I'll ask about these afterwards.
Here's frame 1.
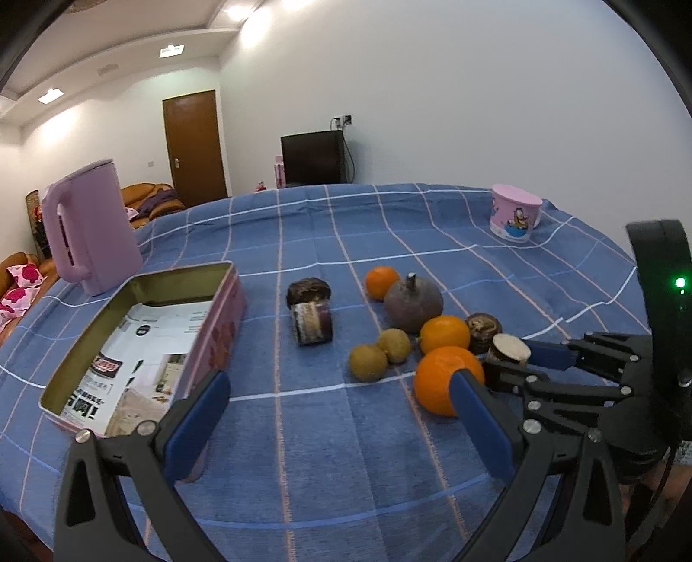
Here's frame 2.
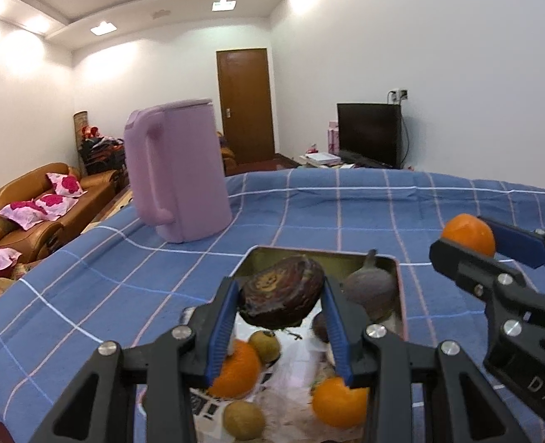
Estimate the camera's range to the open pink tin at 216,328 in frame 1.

about 18.3 cm

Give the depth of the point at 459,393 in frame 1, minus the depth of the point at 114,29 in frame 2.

-253.2 cm

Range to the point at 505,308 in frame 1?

about 23.5 cm

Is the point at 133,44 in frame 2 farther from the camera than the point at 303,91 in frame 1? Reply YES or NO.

YES

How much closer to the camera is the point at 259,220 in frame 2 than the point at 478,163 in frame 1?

53.7 cm

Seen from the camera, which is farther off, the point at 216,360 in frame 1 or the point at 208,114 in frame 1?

the point at 208,114 in frame 1

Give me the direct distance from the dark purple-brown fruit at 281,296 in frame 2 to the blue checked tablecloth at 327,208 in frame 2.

about 33.6 cm

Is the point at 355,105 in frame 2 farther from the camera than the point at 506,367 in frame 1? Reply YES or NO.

YES

